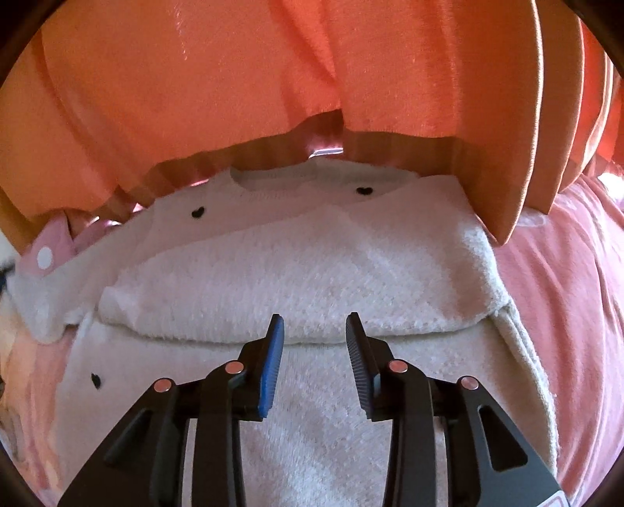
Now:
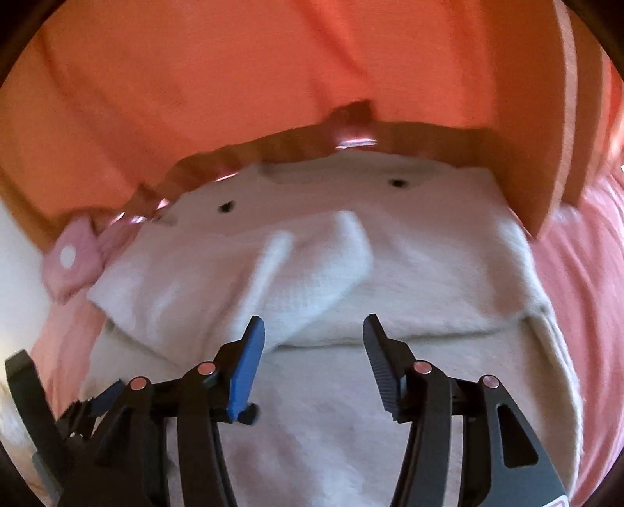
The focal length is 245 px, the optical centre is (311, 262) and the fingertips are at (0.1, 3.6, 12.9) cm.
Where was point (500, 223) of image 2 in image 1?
[465, 229]
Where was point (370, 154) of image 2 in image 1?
[338, 162]
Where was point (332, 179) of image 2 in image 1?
[301, 186]
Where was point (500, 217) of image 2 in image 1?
[466, 222]
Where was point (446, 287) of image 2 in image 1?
[409, 290]
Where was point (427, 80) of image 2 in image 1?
[398, 89]
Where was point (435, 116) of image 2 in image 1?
[404, 125]
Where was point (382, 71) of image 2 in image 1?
[355, 79]
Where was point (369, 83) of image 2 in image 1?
[341, 91]
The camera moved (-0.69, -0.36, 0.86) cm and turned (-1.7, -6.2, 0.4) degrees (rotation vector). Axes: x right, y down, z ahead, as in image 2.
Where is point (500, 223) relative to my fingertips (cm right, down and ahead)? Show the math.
Match in image 1: (465, 229)
Lens distortion: too large to triangulate
Depth by eye ≈ 18.5 cm
Right of the camera ≈ 18.4 cm
Down from the camera ≈ -3.8 cm
From the fingertips = (right, down, depth) − fingertips = (18.4, -3.8, 18.5) − (0.1, 3.6, 12.9) = (18.3, -7.4, 5.6) cm
Between the fingers? no
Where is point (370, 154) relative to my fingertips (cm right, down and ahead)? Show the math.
Match in image 1: (338, 162)
Lens distortion: small
Without the rotation = (338, 162) rotated by (1.7, 6.2, -0.4) degrees = (365, 151)
Parallax in x = 365 − 370 = -5 px, too small to triangulate
Depth by eye ≈ 29.6 cm
Right of the camera ≈ 7.8 cm
Down from the camera ≈ -14.3 cm
From the fingertips = (right, down, depth) − fingertips = (7.8, -14.3, 29.6) − (0.1, 3.6, 12.9) = (7.7, -17.9, 16.7) cm
Between the fingers? no
